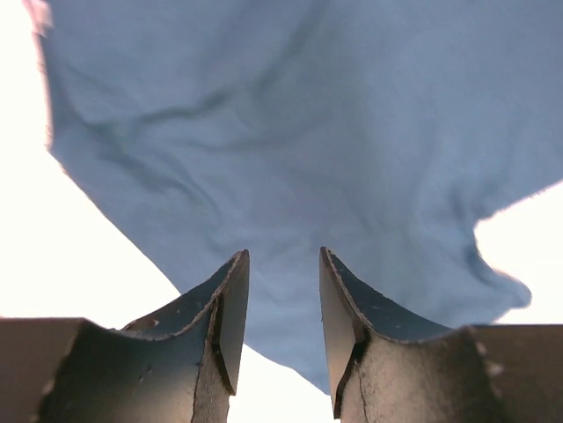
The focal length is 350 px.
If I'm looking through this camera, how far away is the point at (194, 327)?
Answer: roughly 6.9 cm
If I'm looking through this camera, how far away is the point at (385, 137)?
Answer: roughly 25.4 cm
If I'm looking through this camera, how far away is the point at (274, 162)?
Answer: roughly 25.8 cm
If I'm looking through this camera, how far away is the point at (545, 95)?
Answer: roughly 24.6 cm
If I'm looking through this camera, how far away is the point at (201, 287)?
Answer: roughly 10.0 cm
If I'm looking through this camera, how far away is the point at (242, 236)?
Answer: roughly 27.2 cm
